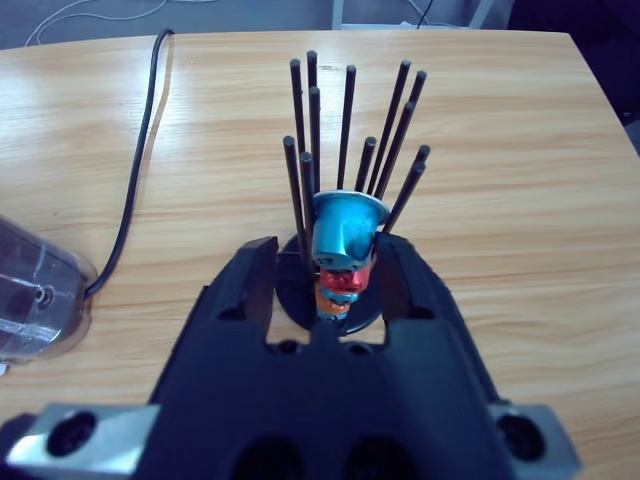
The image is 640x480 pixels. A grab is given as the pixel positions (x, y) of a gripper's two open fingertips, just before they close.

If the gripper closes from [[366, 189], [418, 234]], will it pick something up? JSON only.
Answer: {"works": true}

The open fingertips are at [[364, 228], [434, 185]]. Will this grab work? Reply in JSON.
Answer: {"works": true}

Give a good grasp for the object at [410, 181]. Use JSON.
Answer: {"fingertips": [[369, 187], [426, 222]]}

